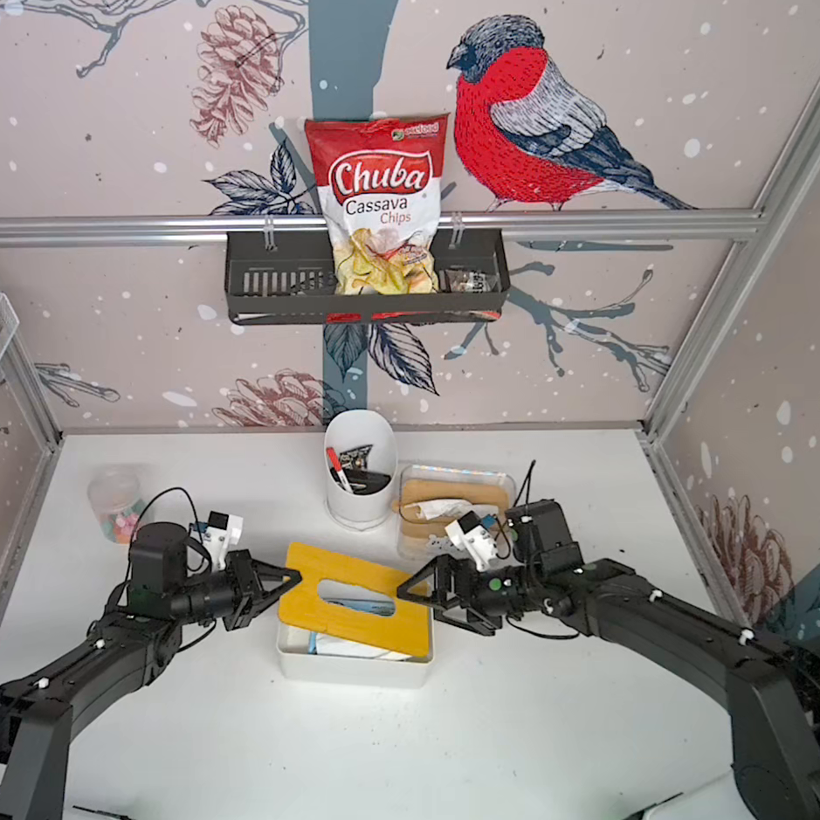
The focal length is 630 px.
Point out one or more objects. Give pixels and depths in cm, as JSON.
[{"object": "white pen holder cup", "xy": [360, 445], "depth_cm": 105.1}]
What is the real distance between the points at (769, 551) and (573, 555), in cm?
47.5
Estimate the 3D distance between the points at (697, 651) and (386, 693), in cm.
46.3
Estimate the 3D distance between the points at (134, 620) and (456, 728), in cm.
47.0
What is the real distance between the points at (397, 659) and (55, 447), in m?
0.814
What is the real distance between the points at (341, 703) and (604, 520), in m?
0.553
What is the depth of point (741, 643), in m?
0.506
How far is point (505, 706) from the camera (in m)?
0.887
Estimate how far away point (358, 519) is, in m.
1.068
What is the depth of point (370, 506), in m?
1.036
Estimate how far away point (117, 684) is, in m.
0.596
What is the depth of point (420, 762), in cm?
85.0
